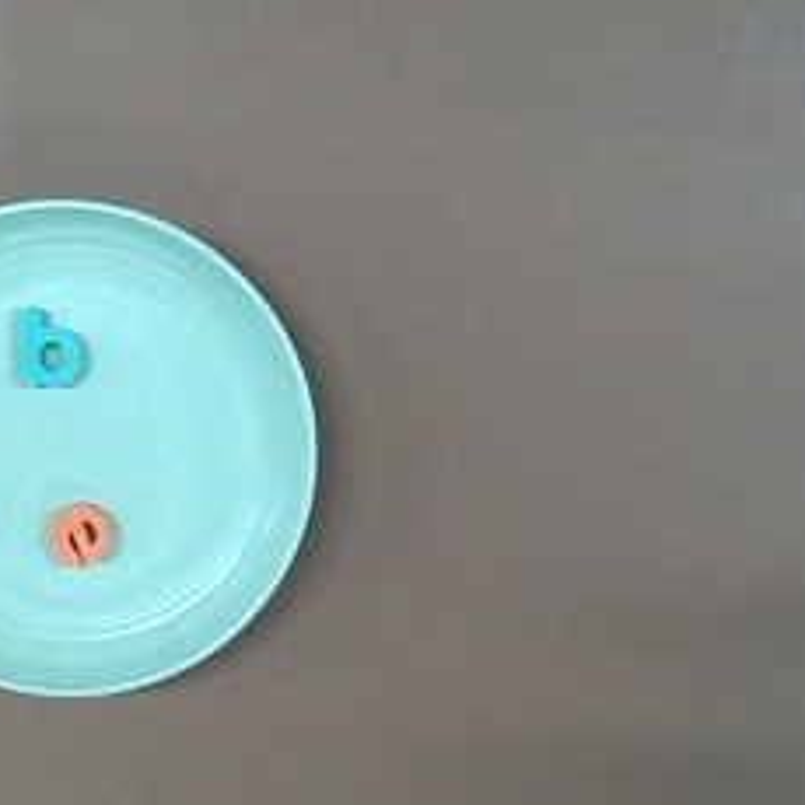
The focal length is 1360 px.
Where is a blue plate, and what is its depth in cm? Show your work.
Position in the image: (68, 435)
Opposite edges: (66, 201), (66, 694)
Size in the image = 694 - 201 = 493 px
Actual size: about 19.8 cm
Depth = focal length * actual size / size in the image = 1360 * 19.8 / 493 = 54.6 cm
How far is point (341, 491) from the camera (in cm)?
55.9
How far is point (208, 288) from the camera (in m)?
0.533
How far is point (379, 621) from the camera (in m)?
0.566
